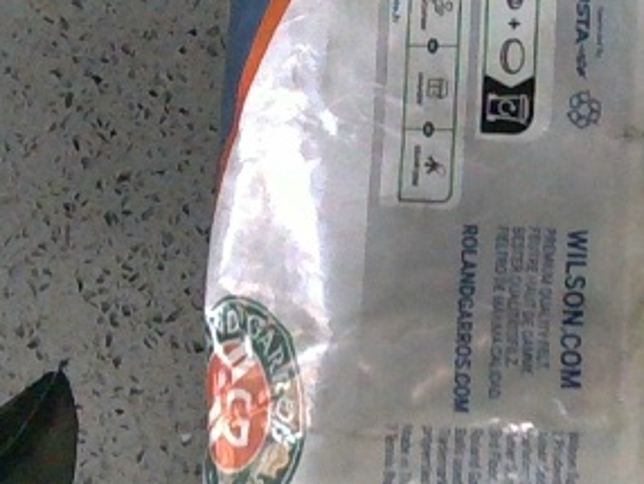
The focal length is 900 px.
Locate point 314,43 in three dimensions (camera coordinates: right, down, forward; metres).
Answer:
(-0.001, -0.025, 0.113)

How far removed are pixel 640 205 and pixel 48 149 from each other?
124mm

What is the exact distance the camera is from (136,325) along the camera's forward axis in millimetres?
184

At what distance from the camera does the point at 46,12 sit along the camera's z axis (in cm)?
18.6

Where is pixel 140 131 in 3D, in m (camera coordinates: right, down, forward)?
(-0.037, -0.023, 0.184)

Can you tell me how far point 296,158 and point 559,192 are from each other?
33 mm

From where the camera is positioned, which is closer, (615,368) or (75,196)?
(615,368)

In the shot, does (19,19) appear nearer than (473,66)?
No

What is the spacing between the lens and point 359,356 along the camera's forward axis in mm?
111

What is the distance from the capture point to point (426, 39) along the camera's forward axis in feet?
0.354

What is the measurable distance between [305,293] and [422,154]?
23mm

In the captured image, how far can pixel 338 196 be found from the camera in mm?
111

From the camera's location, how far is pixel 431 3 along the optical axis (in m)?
0.108

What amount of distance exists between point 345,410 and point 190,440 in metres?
0.079

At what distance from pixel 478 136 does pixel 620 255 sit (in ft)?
0.075

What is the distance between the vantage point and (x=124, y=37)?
0.603ft

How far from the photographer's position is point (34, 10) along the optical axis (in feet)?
0.612

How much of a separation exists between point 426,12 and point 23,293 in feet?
0.378

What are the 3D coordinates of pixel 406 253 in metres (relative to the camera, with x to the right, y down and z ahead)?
(0.010, 0.001, 0.109)

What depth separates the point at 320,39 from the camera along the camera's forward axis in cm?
11.2
